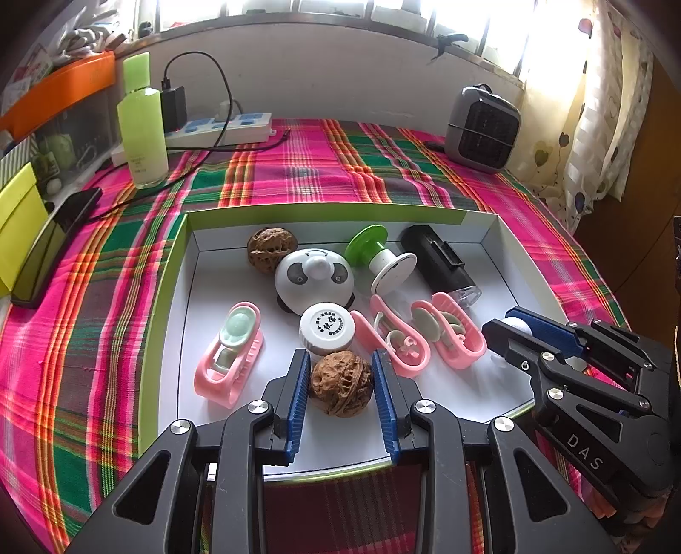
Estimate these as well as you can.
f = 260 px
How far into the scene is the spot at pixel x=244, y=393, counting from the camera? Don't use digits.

One hundred fourteen millimetres.

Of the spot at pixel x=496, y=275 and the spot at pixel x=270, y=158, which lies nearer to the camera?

The spot at pixel x=496, y=275.

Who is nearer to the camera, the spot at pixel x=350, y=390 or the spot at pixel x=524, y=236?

The spot at pixel x=350, y=390.

